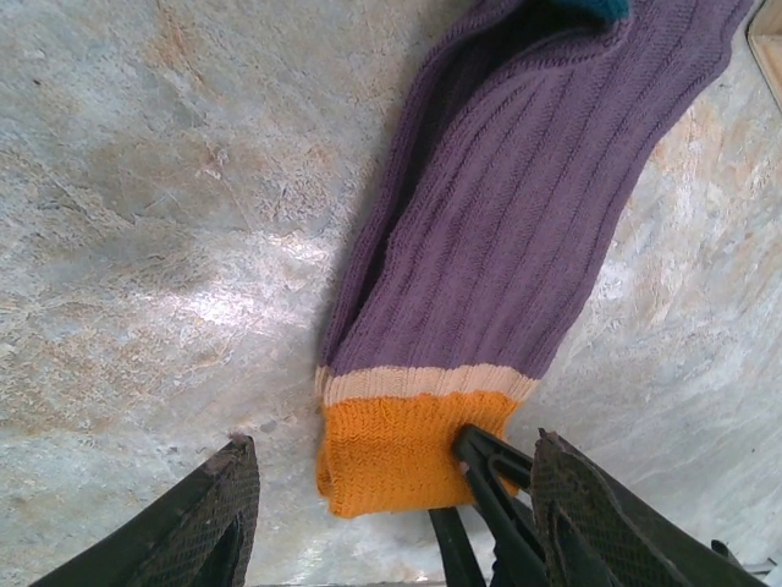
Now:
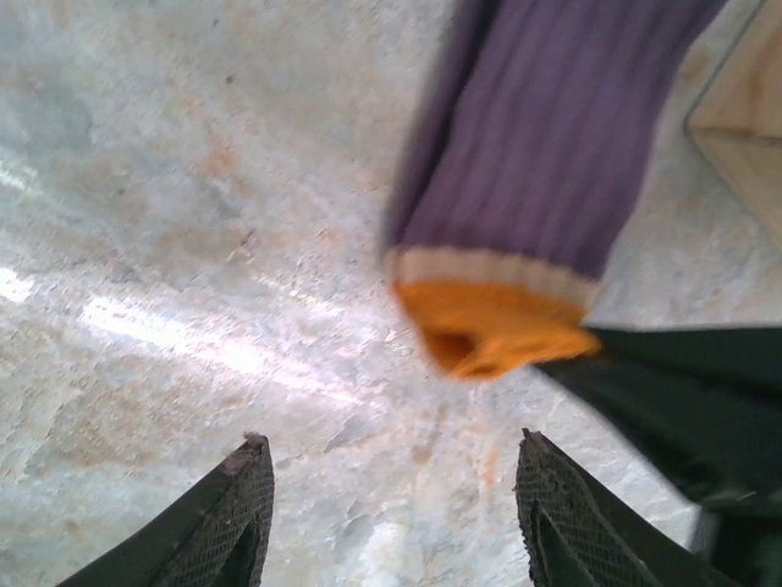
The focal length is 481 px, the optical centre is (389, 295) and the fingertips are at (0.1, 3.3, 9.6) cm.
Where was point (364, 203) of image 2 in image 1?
[363, 114]
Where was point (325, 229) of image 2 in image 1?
[315, 145]
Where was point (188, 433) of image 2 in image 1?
[154, 395]
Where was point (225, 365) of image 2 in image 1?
[195, 314]
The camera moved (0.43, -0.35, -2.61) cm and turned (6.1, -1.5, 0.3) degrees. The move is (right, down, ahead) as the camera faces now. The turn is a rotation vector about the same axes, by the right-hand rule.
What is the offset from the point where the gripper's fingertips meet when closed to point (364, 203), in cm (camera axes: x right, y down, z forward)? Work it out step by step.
In image 1: (363, 114)
Lens distortion: small
With the camera's turn undone = (363, 114) rotated by (-6.1, 1.5, -0.3) degrees = (375, 171)
Disparity in y = 171 − 203 = -32 px
Pixels from centre = 171 − 295 = -124 px
Depth = (focal length × move down − pixels from centre × move ahead) ÷ disparity = (481 × (-0.35) − (-124) × (-2.61)) ÷ (-32) = (-168.35 − 323.64) ÷ (-32) = -491.99 ÷ (-32) = 15.4 cm
Right of the camera = (x − centre x) × depth ÷ focal length = (364 − 389) × 15.4 ÷ 481 = -0.8 cm
Down from the camera = (y − centre y) × depth ÷ focal length = (203 − 295) × 15.4 ÷ 481 = -2.9 cm
Offset = (right, down, depth) − fingertips = (-0.8, -2.9, 15.4) − (0.1, 3.3, 9.6) = (-0.9, -6.2, 5.8) cm
Would the fingertips close on that exact spot? no
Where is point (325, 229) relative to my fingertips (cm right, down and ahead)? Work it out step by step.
In image 1: (315, 145)
Lens distortion: small
With the camera's turn undone = (315, 145) rotated by (-6.1, 1.5, -0.3) degrees = (329, 200)
Disparity in y = 200 − 229 = -29 px
Pixels from centre = 200 − 295 = -95 px
Depth = (focal length × move down − pixels from centre × move ahead) ÷ disparity = (481 × (-0.35) − (-95) × (-2.61)) ÷ (-29) = (-168.35 − 247.95) ÷ (-29) = -416.3 ÷ (-29) = 14.4 cm
Right of the camera = (x − centre x) × depth ÷ focal length = (325 − 389) × 14.4 ÷ 481 = -1.9 cm
Down from the camera = (y − centre y) × depth ÷ focal length = (229 − 295) × 14.4 ÷ 481 = -2.0 cm
Offset = (right, down, depth) − fingertips = (-1.9, -2.0, 14.4) − (0.1, 3.3, 9.6) = (-2.0, -5.3, 4.8) cm
Would the fingertips close on that exact spot? no
